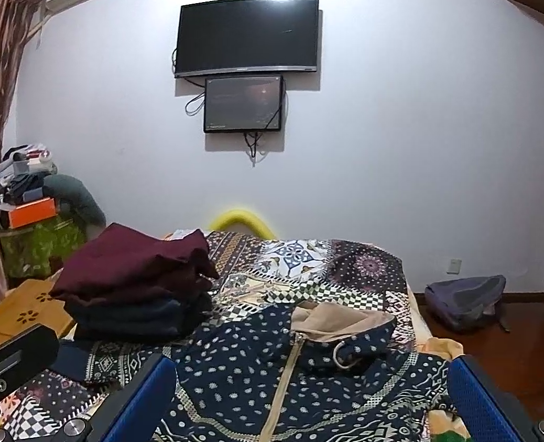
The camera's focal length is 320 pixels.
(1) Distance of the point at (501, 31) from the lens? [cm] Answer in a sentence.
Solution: In this image, the depth of the point at (501, 31) is roughly 128.1 centimetres.
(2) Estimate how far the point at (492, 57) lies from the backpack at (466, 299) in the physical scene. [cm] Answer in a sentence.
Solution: Measured point to point, the backpack at (466, 299) and the point at (492, 57) are 137.8 centimetres apart.
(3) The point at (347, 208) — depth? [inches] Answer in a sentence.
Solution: The distance between the lens and the point at (347, 208) is 64.6 inches.
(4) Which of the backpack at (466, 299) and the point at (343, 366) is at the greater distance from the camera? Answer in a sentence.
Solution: Of the backpack at (466, 299) and the point at (343, 366), the one farther from the camera is the backpack at (466, 299).
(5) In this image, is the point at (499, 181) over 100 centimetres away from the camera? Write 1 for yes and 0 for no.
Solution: 1
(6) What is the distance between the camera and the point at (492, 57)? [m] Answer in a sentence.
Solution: The z-distance from the camera to the point at (492, 57) is 1.334 metres.
